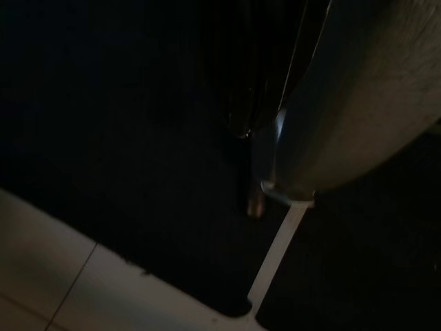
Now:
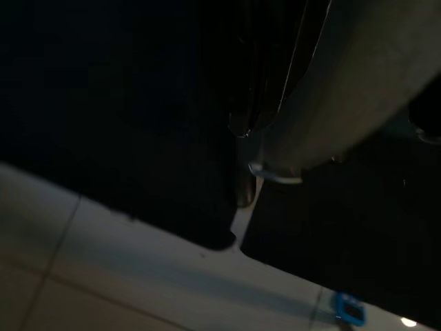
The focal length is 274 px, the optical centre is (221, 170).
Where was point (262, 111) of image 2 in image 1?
on the gripper
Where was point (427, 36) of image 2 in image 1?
on the gripper
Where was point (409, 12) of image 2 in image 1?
on the gripper
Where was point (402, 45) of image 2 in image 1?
on the gripper
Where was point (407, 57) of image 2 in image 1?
on the gripper
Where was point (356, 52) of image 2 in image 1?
on the gripper
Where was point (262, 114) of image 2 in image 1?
on the gripper
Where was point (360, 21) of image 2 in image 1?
on the gripper
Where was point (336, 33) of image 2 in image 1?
on the gripper
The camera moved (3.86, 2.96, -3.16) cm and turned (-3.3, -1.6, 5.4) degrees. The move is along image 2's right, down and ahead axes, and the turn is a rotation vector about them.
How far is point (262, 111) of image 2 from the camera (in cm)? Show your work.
In image 1: it moves with the camera, so can't triangulate
Estimated depth ≈ 8.4 cm
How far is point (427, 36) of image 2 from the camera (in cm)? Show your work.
In image 1: it moves with the camera, so can't triangulate
Estimated depth ≈ 6.4 cm
